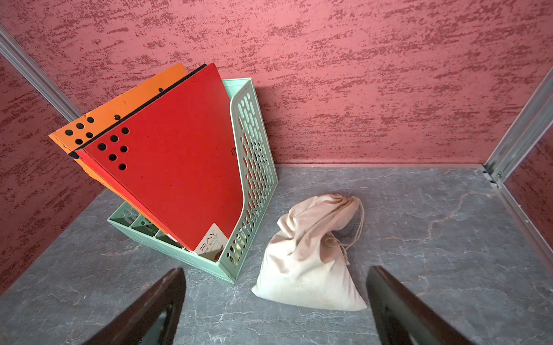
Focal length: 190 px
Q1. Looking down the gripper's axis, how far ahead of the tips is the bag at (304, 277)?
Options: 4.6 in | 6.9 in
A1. 4.6 in

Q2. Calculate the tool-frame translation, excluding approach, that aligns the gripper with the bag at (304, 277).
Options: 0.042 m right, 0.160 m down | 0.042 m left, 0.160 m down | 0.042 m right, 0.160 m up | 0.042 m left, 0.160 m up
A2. 0.042 m right, 0.160 m down

